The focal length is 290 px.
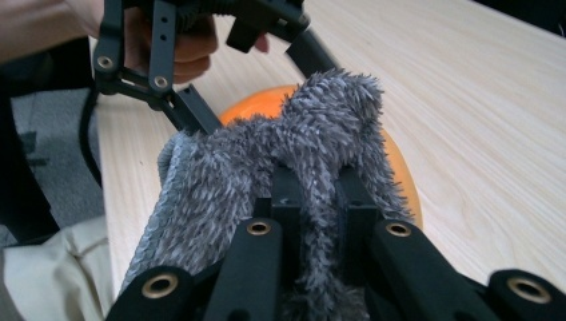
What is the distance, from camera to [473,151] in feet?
0.843

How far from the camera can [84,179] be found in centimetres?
113.1

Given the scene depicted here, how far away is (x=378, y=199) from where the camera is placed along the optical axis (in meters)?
0.095

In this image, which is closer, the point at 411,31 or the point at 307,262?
the point at 307,262

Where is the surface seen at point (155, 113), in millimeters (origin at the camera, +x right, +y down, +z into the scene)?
(-128, -49, 293)

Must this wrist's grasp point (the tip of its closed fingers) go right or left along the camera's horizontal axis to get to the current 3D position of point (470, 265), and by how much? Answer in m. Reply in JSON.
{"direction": "right", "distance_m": 0.115}

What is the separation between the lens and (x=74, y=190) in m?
1.101

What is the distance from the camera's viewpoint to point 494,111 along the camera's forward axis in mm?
295

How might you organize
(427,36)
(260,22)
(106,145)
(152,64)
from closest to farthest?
1. (152,64)
2. (260,22)
3. (106,145)
4. (427,36)

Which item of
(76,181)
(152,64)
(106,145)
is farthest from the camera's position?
(76,181)

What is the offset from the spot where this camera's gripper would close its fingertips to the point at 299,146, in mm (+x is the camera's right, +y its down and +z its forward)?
(-4, -13, -24)

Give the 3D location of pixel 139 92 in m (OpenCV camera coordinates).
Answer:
(-0.064, -0.031, 0.130)

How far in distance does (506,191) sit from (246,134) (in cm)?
23.3

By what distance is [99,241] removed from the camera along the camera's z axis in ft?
0.970

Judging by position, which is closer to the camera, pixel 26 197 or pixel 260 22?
pixel 260 22

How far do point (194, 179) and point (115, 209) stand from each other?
0.162m

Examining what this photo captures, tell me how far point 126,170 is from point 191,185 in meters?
0.183

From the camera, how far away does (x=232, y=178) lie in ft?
0.307

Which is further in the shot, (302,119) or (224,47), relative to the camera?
(224,47)

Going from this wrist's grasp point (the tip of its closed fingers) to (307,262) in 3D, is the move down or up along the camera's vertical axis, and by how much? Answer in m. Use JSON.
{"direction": "down", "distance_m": 0.019}

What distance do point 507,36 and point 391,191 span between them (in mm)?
457

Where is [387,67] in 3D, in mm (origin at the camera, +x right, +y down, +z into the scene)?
(129, -114, 351)

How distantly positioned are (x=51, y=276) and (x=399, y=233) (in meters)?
0.322

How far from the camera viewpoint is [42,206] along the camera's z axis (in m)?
0.415

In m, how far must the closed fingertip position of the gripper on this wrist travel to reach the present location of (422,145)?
0.194

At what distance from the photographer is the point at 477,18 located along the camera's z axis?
17.51 inches
